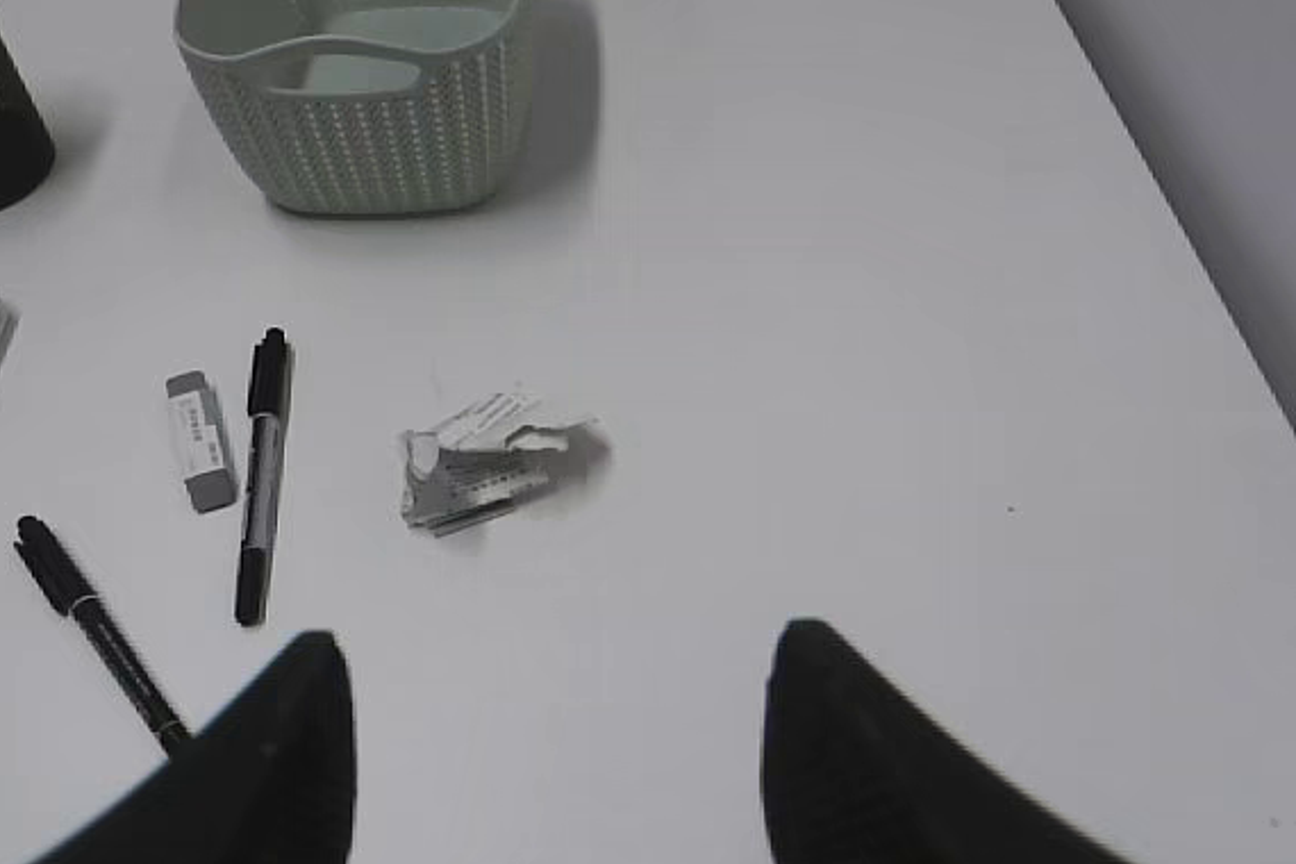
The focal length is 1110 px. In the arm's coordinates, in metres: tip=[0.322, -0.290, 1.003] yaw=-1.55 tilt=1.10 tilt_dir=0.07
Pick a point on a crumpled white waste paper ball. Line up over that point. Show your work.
Crumpled white waste paper ball: pixel (485, 458)
Where the gripper would land: below the image
Error right in the image ~ -0.041 m
Error up in the image ~ 0.204 m
Image right, in the arm's axes = (cos(yaw), sin(yaw)) = (cos(-1.55), sin(-1.55)) = (0.021, -1.000)
Image up, in the arm's axes = (-sin(yaw), cos(yaw)) = (1.000, 0.021)
Move = error right * image right + error up * image up = -0.041 * (0.021, -1.000) + 0.204 * (1.000, 0.021) = (0.203, 0.045) m
Goal = tip + move = (0.322, -0.290) + (0.203, 0.045) = (0.525, -0.245) m
Length of the move = sqrt(0.203**2 + 0.045**2) = 0.208 m
Lined up to begin with (within 0.02 m)? 0.208 >= 0.02, so no
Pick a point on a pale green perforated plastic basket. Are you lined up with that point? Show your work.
Pale green perforated plastic basket: pixel (369, 117)
Where the gripper would land: below the image
Error right in the image ~ -0.086 m
Error up in the image ~ 0.348 m
Image right, in the arm's axes = (cos(yaw), sin(yaw)) = (cos(-1.55), sin(-1.55)) = (0.021, -1.000)
Image up, in the arm's axes = (-sin(yaw), cos(yaw)) = (1.000, 0.021)
Move = error right * image right + error up * image up = -0.086 * (0.021, -1.000) + 0.348 * (1.000, 0.021) = (0.346, 0.093) m
Goal = tip + move = (0.322, -0.290) + (0.346, 0.093) = (0.668, -0.197) m
Length of the move = sqrt(0.346**2 + 0.093**2) = 0.358 m
Lined up (within 0.02 m)? 0.358 >= 0.02, so no
